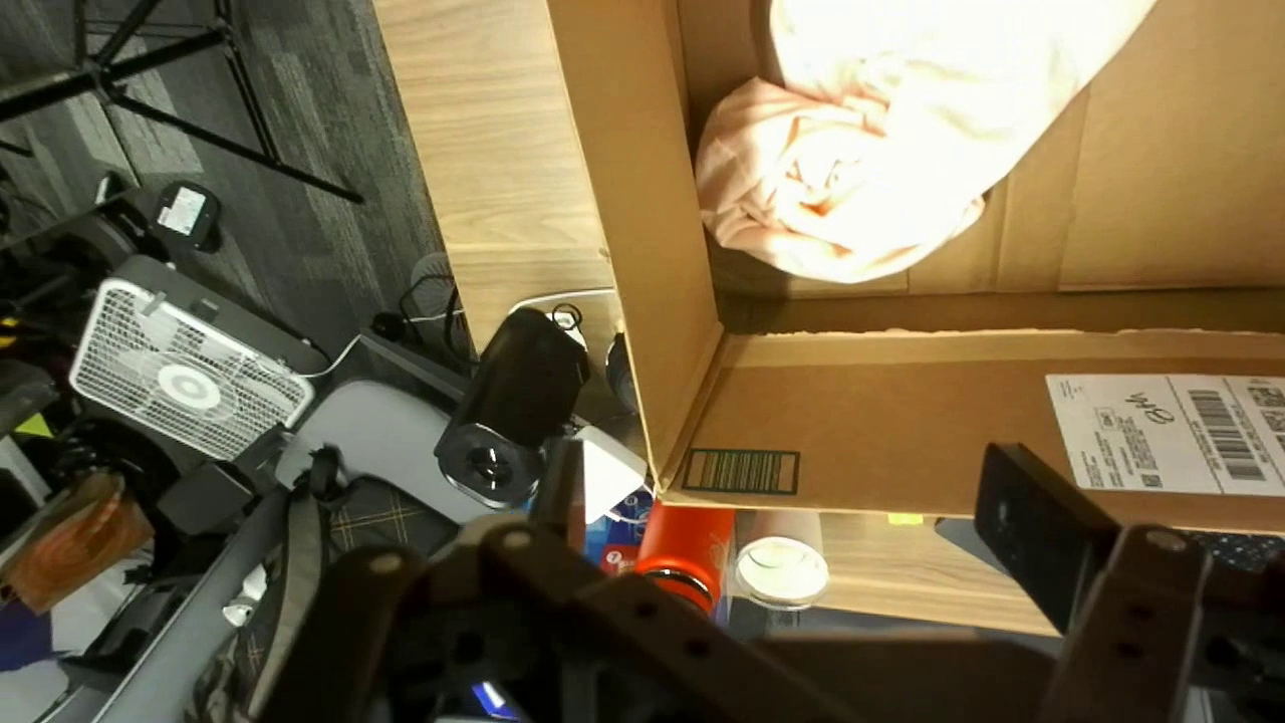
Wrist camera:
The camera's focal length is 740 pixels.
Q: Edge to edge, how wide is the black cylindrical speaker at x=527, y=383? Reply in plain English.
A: Width-wise, the black cylindrical speaker at x=527, y=383 comes in at 9.4 cm.
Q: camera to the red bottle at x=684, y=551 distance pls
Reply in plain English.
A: The distance from the camera to the red bottle at x=684, y=551 is 61.8 cm.
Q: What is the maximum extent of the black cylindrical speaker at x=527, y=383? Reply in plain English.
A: The true length of the black cylindrical speaker at x=527, y=383, not its pixel size, is 18.7 cm.
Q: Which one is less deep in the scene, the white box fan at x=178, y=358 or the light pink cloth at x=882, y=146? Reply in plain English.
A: Between the white box fan at x=178, y=358 and the light pink cloth at x=882, y=146, the one closer to the camera is the light pink cloth.
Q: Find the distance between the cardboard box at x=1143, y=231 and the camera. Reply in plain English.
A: Seen from the camera, the cardboard box at x=1143, y=231 lies at a depth of 56.5 cm.
